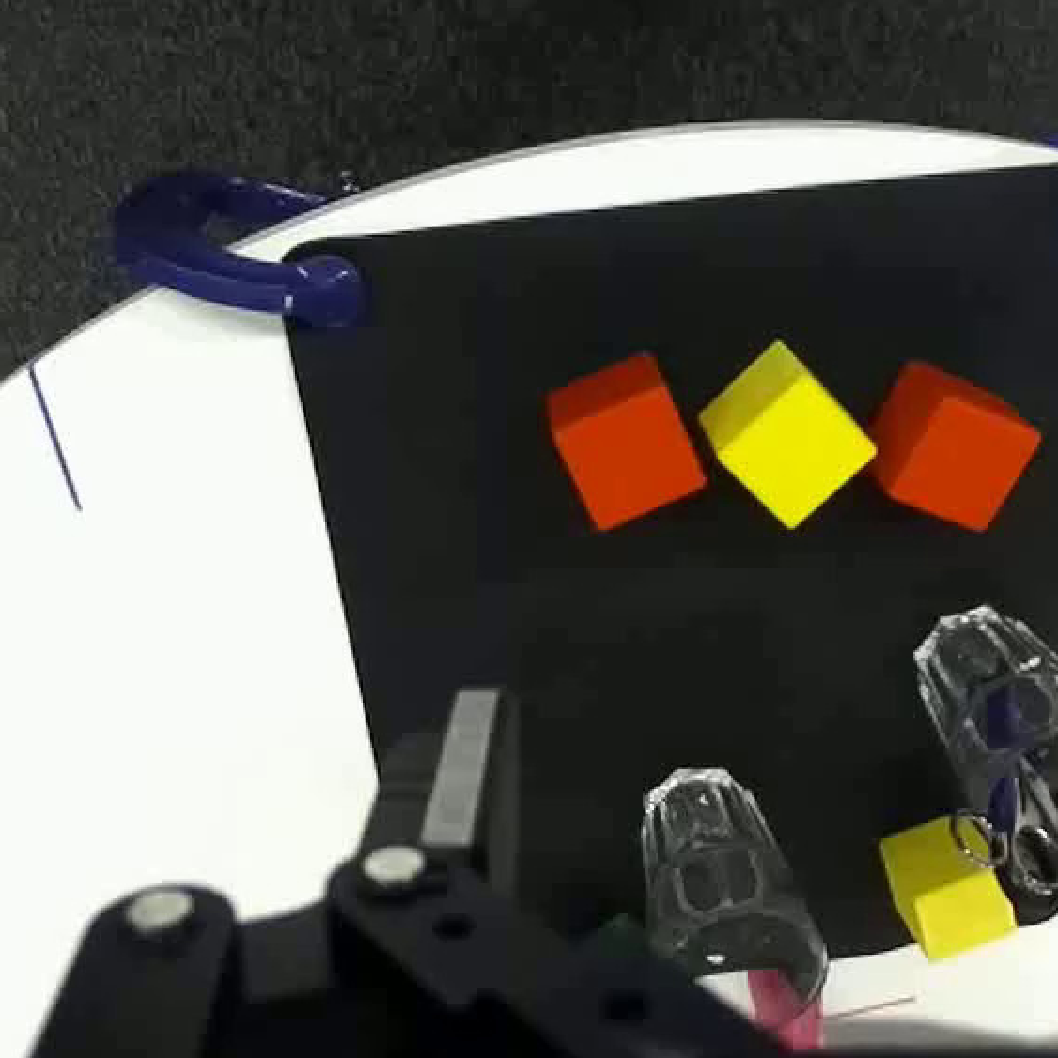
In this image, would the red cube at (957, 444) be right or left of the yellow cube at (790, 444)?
Right
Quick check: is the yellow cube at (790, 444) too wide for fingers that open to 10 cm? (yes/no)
No
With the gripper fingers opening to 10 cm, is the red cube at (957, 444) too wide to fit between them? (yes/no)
No
